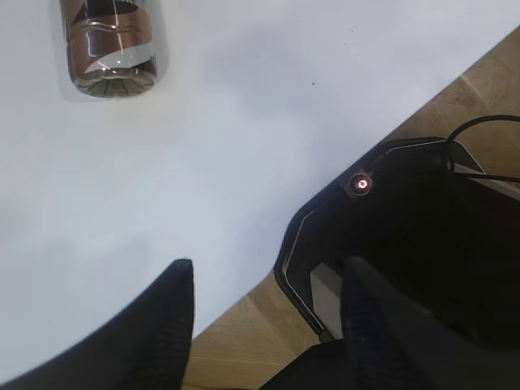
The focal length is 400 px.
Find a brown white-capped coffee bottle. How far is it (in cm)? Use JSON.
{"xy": [107, 32], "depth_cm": 26.0}
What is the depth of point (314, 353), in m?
0.32
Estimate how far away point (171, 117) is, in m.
0.32
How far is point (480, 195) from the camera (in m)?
0.62
